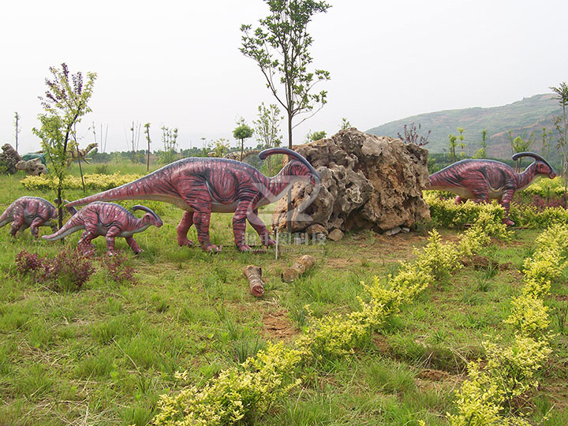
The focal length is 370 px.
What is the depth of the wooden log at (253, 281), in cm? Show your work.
Edges: (249, 265), (262, 296)
Real size ~ 38.8 cm
Size in pixels = sqrt((262 - 249)**2 + (296 - 265)**2) = 34 px
Distance = focal length * real size / size in pixels = 370 * 38.8 / 34 = 422.2 cm
